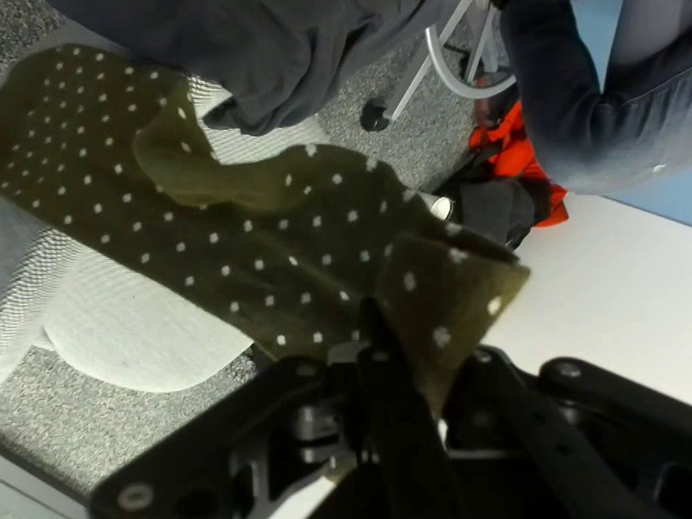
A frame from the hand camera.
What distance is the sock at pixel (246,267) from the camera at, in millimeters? Approximately 177 millimeters
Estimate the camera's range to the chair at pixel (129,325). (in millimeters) Approximately 623 millimeters
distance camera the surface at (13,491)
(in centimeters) Approximately 120.6 centimeters
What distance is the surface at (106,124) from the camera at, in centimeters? Approximately 22.0 centimeters
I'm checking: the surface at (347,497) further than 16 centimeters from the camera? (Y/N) N
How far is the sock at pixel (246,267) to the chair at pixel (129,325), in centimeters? Approximately 50.8 centimeters
